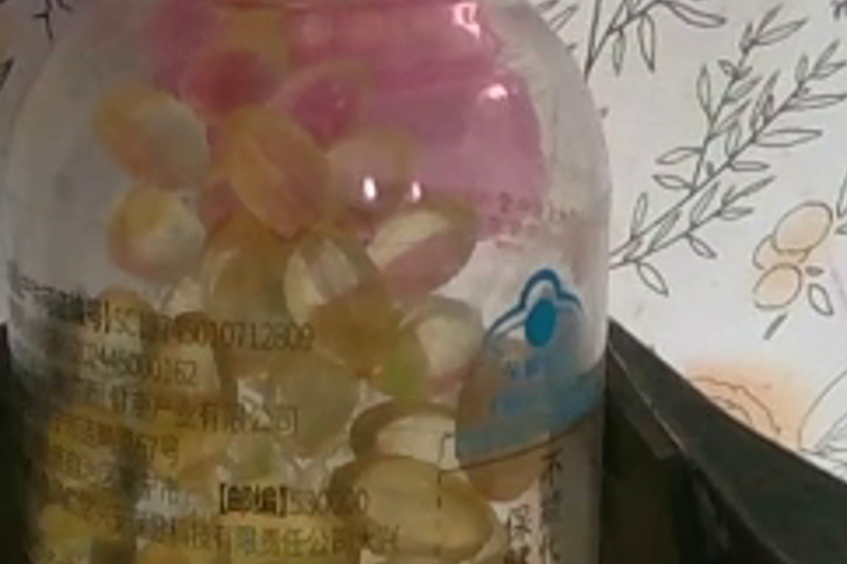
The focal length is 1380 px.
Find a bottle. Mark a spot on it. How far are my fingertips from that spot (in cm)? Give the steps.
Where the fingertips would meet: pixel (317, 329), depth ≈ 14.9 cm
Bottle: pixel (309, 162), depth ≈ 9.7 cm
Forward = object depth - fingertip depth = 9.7 - 14.9 = -5.2 cm
Right of the fingertips ≈ 0.0 cm
Down from the fingertips ≈ -1.8 cm
Straight-line distance = √(forward² + right² + down²) = √((-5.2)² + 0.0² + (-1.8)²) = 5.5 cm
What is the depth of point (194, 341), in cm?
9.8
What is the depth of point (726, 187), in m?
0.195
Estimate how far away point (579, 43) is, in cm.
17.7
